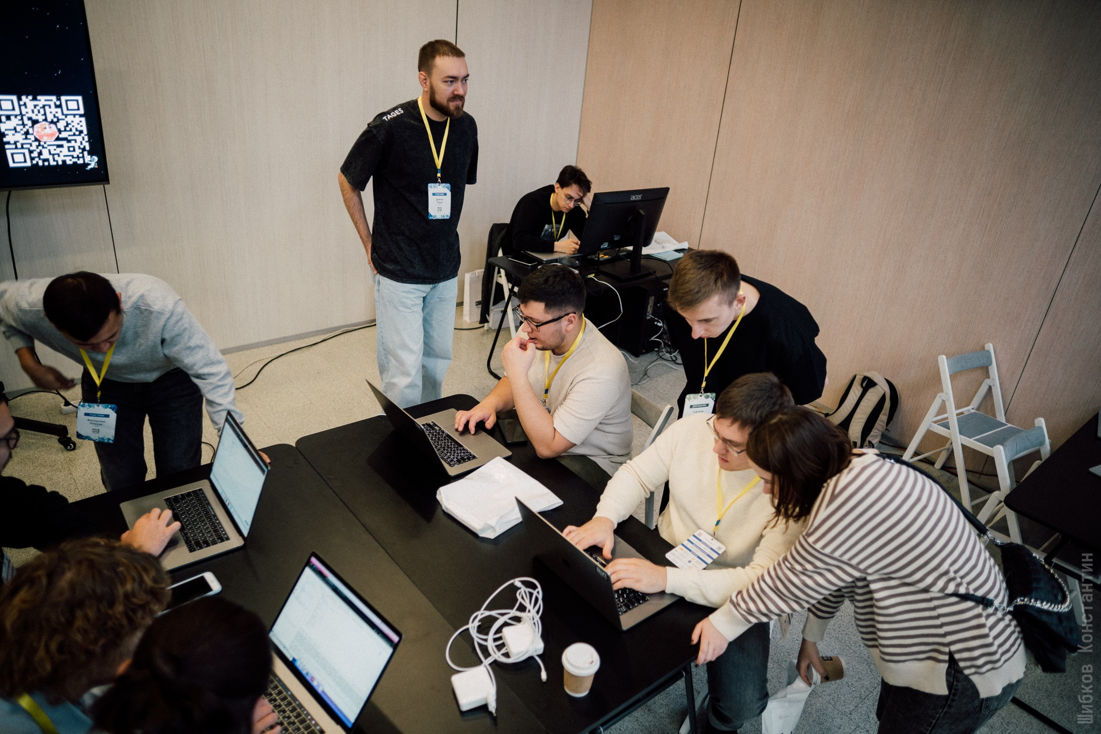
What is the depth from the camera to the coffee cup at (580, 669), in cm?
161.0
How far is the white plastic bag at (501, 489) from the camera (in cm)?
221.2
